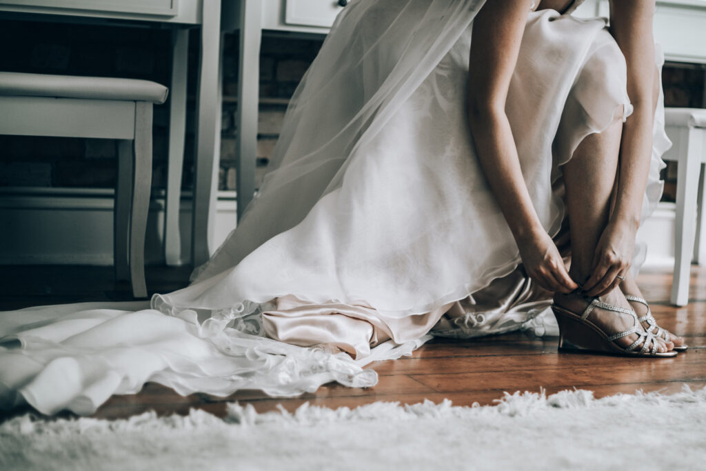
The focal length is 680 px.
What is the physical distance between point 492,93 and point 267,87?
1.19 meters

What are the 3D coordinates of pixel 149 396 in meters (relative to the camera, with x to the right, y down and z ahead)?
(-0.23, 0.18, 0.78)

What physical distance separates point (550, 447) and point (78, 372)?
0.50 metres

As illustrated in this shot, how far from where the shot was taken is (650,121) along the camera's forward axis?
1112mm

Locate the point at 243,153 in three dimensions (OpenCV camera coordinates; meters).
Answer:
(-0.25, -0.19, 1.57)

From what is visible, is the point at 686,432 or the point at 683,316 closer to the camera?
the point at 686,432

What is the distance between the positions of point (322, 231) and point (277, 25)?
0.73 meters

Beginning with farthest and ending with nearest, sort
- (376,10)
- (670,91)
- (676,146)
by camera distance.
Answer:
(670,91), (676,146), (376,10)

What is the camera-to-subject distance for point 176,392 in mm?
790

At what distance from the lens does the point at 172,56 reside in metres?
1.88

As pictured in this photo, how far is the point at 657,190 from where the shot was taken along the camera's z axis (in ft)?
3.99

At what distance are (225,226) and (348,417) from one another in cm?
137

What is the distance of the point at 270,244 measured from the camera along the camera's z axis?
1.04 metres

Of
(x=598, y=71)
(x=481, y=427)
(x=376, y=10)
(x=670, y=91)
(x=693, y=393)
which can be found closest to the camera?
(x=481, y=427)

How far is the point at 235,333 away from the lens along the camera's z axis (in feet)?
3.20

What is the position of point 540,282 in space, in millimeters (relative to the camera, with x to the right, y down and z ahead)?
(284, 71, 1037)

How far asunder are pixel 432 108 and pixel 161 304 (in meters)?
0.54

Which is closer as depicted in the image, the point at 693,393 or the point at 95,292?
the point at 693,393

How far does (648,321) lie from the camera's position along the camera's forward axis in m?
1.08

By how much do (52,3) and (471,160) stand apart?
0.95 m

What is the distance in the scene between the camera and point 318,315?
97 cm

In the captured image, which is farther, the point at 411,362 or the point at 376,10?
the point at 376,10

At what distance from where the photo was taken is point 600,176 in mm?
1046
